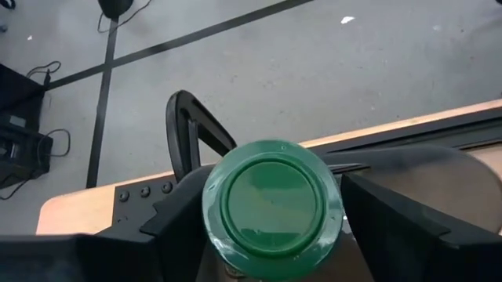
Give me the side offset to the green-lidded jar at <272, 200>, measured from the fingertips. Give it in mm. Left: 4 millimetres
